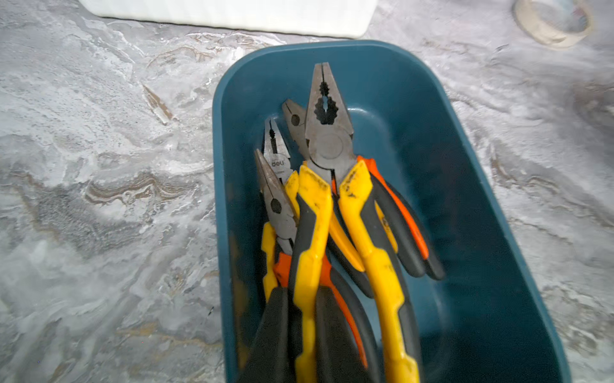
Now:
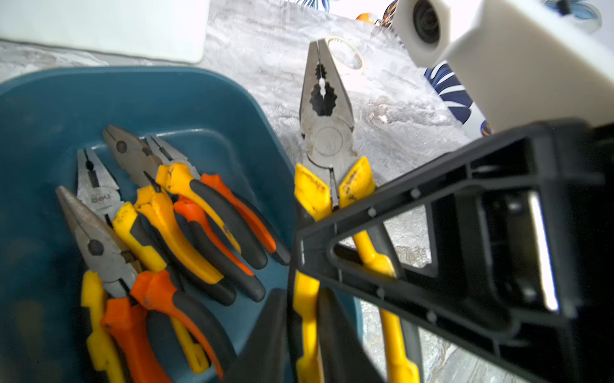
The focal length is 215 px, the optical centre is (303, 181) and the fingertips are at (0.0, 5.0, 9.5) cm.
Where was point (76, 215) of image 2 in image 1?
[266, 176]
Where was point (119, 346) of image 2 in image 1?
[283, 294]
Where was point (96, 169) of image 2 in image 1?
[275, 137]
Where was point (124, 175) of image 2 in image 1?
[294, 146]
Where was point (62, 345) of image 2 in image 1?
[249, 275]
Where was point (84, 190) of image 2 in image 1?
[268, 154]
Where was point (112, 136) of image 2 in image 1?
[289, 109]
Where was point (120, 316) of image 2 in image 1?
[287, 270]
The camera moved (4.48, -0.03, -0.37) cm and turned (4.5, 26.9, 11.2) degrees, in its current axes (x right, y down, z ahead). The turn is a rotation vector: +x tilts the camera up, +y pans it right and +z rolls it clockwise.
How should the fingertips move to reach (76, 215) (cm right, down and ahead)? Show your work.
Same point in image 1: (266, 176)
Lens distortion: small
Without the rotation = (266, 176) rotated by (-4.5, -26.9, -11.2) degrees = (145, 214)
Shift in x = 145 − 76 = 69 px
Pixels from centre = 145 − 303 = -158 px
Depth = (focal length × move right − pixels from centre × move ahead) ÷ shift = (215 × 4.48 − (-158) × (-0.37)) ÷ 69 = (963.2 − 58.46) ÷ 69 = 904.74 ÷ 69 = 13.1 cm
Right of the camera = (x − centre x) × depth ÷ focal length = (76 − 303) × 13.1 ÷ 215 = -13.8 cm
Down from the camera = (y − centre y) × depth ÷ focal length = (215 − 181) × 13.1 ÷ 215 = 2.1 cm
Offset = (right, down, depth) − fingertips = (-13.8, 2.1, 13.1) − (0.0, 5.0, 9.5) = (-13.8, -2.9, 3.6) cm
Between the fingers? no
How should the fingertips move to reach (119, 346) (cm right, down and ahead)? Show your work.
Same point in image 1: (283, 294)
Lens distortion: small
Without the rotation = (283, 294) rotated by (-4.5, -26.9, -11.2) degrees = (196, 349)
Shift in x = 196 − 119 = 77 px
Pixels from centre = 196 − 303 = -107 px
Depth = (focal length × move right − pixels from centre × move ahead) ÷ shift = (215 × 4.48 − (-107) × (-0.37)) ÷ 77 = (963.2 − 39.59) ÷ 77 = 923.61 ÷ 77 = 12.0 cm
Right of the camera ≈ -10.3 cm
Down from the camera ≈ 8.7 cm
Offset = (right, down, depth) − fingertips = (-10.3, 8.7, 12.0) − (0.0, 5.0, 9.5) = (-10.3, 3.7, 2.5) cm
Between the fingers? no
